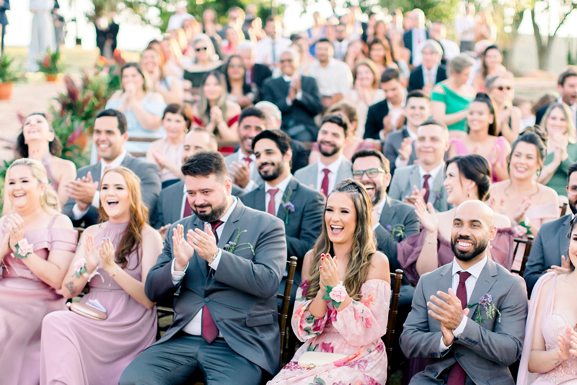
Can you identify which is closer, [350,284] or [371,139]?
[350,284]

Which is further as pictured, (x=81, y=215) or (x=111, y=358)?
(x=81, y=215)

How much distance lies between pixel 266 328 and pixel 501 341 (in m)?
1.46

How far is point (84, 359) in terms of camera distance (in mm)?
3814

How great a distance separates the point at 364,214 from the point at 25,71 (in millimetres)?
15737

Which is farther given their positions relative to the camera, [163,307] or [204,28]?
[204,28]

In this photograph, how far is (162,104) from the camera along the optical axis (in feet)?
25.8

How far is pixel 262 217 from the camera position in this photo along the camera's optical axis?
4.09 m

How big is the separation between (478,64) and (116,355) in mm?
7201

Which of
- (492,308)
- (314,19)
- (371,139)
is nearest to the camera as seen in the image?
(492,308)

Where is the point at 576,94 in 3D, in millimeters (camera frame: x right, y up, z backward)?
(3211, 1091, -6714)

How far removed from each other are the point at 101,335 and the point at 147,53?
18.2 ft

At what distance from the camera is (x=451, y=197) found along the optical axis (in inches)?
173

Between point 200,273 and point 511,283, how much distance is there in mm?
1928

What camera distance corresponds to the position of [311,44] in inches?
487

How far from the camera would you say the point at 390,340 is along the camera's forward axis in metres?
3.83

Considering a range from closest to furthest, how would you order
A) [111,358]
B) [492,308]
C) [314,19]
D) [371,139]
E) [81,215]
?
1. [492,308]
2. [111,358]
3. [81,215]
4. [371,139]
5. [314,19]

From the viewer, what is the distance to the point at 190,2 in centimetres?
2338

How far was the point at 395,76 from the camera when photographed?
24.5ft

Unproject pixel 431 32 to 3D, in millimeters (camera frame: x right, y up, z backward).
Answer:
(2712, 3044, -11408)

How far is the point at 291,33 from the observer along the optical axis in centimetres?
1448

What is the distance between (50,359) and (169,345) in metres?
0.73

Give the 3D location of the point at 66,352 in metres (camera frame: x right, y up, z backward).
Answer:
(-1.39, -1.00, -3.75)
